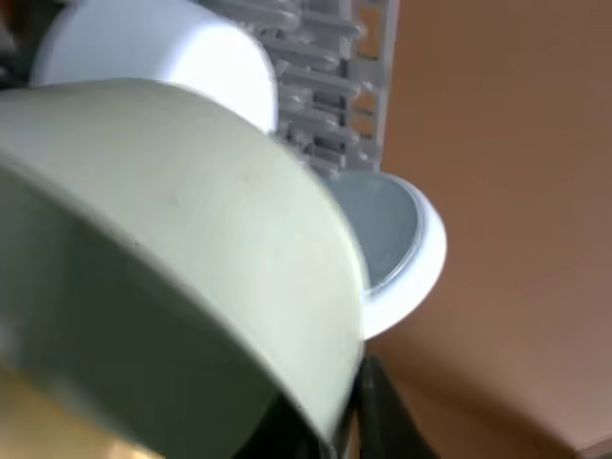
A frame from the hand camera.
In camera coordinates, point <467, 315> has a depth of 83.9 centimetres.
The z-distance from the camera to point <514, 226> is 60.9 centimetres.
Point <400, 375> lies at roughly 119.9 centimetres from the camera.
Straight-line distance, point <400, 375> to point <585, 295>: 66.7 centimetres.
Going straight from point <606, 256> to point <471, 337> covers 38.2 centimetres.
In the real scene, point <514, 226> and point <467, 315> are separated by 29.6 centimetres, point to point.
